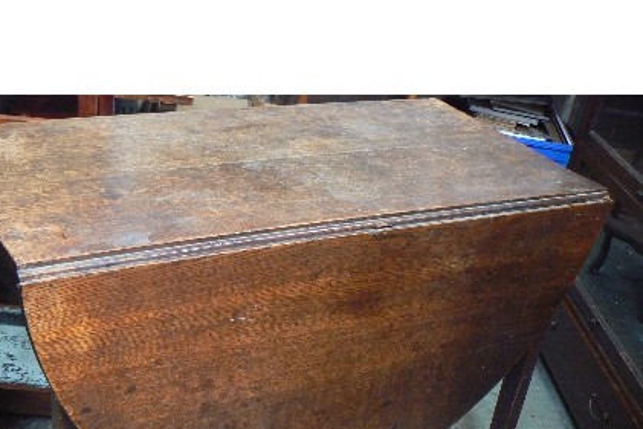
**Question:** Which is at a greater distance from the camera, the table top or the blue plastic crate?
**Answer:** the blue plastic crate

**Question:** Please determine how far apart the blue plastic crate located at (546,147) and the table top located at (234,177) are. I need it in cm. A rough figure will do. Spell it out.
**Answer:** one hundred thirty-nine centimetres

